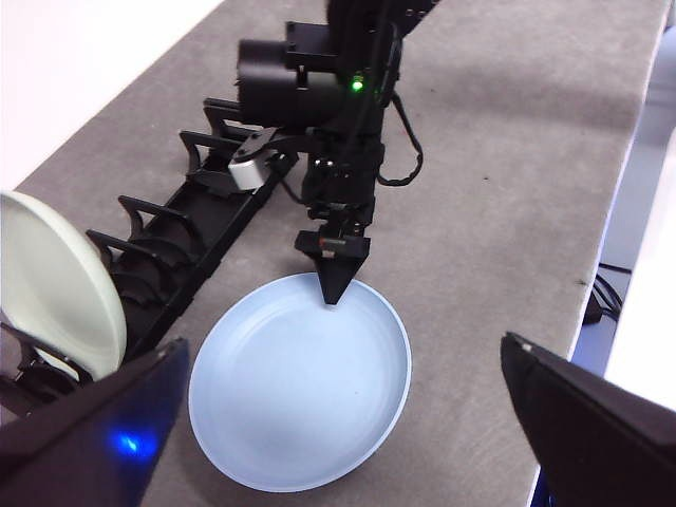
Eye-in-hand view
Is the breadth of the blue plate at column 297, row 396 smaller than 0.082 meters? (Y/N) N
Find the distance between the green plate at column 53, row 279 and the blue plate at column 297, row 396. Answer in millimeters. 261 millimeters
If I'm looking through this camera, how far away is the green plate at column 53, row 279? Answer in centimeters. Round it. 46 centimeters
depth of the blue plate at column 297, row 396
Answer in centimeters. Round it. 43 centimeters
